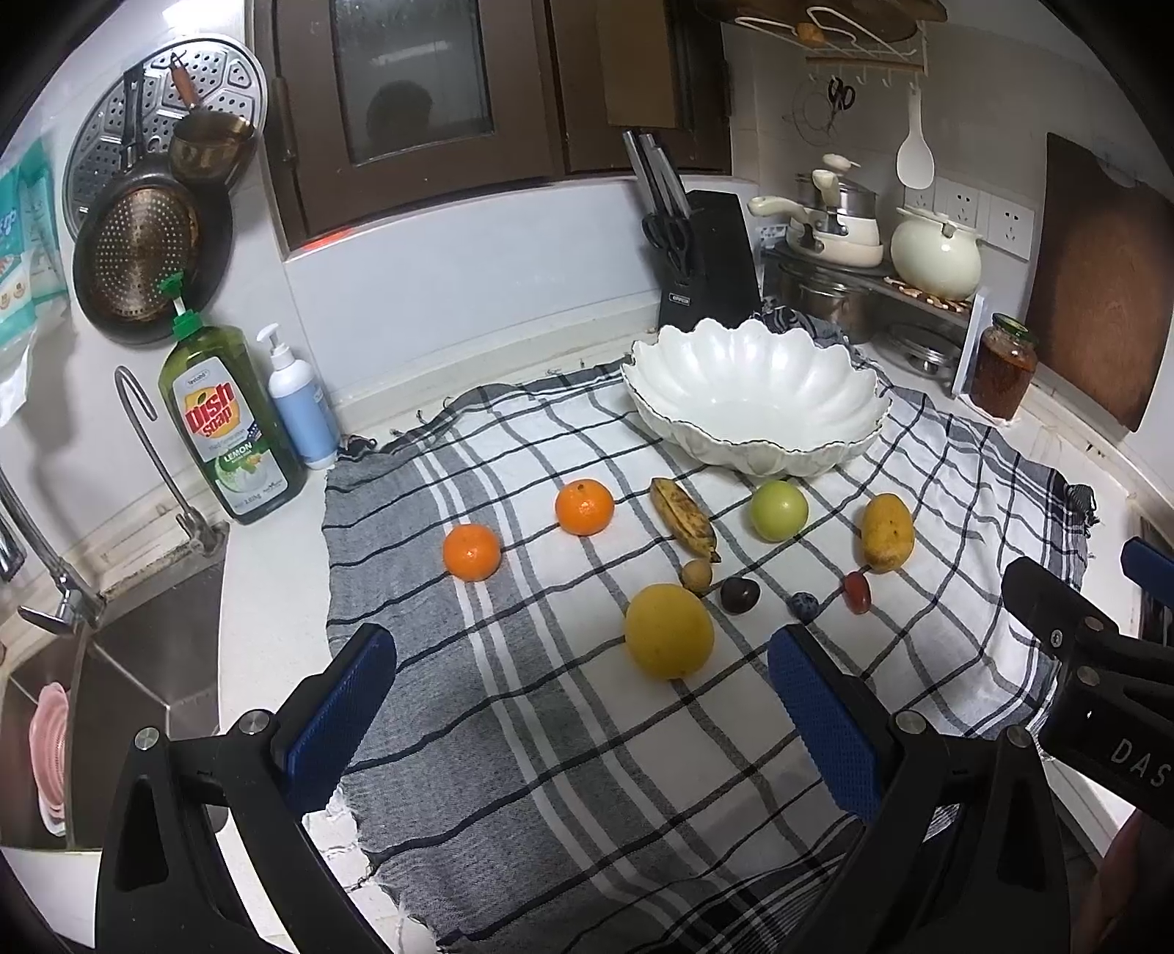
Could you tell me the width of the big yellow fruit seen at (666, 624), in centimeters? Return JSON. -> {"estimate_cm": 5.3}
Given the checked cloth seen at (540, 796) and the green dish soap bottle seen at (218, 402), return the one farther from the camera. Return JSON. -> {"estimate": "green dish soap bottle"}
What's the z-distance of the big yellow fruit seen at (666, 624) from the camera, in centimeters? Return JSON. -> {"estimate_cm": 25.3}
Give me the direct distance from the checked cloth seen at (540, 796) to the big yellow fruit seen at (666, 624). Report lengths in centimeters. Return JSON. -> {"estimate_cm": 12.8}
